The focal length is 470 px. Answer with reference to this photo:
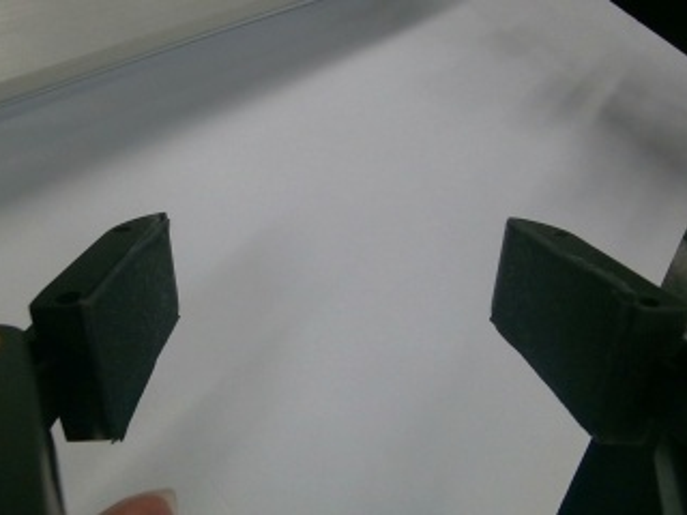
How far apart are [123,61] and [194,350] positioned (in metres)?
0.15

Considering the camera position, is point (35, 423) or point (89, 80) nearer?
point (35, 423)

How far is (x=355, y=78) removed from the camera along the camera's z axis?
28.6 centimetres

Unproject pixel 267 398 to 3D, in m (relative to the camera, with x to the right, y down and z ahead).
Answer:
(-0.028, 0.052, 0.169)

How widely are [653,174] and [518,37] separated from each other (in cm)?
15.0

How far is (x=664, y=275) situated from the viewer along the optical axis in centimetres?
29.6

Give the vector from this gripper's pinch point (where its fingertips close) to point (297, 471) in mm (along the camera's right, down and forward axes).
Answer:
(-17, 72, 48)

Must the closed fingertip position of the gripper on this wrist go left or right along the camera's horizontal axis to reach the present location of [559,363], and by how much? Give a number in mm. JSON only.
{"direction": "right", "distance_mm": 41}

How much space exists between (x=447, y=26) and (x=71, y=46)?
0.27m

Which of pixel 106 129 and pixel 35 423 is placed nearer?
pixel 35 423

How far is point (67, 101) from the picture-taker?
0.20 meters

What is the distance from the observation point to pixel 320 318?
0.637 ft

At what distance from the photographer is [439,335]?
213 millimetres

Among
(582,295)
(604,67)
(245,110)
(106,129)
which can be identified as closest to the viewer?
(582,295)

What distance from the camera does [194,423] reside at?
155mm

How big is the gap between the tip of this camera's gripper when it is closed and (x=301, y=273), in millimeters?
92

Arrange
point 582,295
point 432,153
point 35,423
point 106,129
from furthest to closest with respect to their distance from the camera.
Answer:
point 432,153 > point 106,129 > point 582,295 > point 35,423

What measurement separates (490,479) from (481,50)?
0.990 ft

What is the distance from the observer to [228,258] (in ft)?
0.63

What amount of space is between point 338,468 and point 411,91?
0.23 metres

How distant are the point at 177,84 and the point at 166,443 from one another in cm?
17.2

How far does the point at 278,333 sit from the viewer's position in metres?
0.18

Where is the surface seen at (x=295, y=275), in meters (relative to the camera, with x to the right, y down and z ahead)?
(-0.021, 0.008, 0.200)

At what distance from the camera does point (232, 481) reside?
15.1 centimetres

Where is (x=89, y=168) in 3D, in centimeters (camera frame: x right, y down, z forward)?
(-10.8, -3.8, 18.9)

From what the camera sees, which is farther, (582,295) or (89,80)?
(89,80)

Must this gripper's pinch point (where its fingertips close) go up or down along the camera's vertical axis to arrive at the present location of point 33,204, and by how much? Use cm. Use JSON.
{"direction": "up", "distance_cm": 2.3}
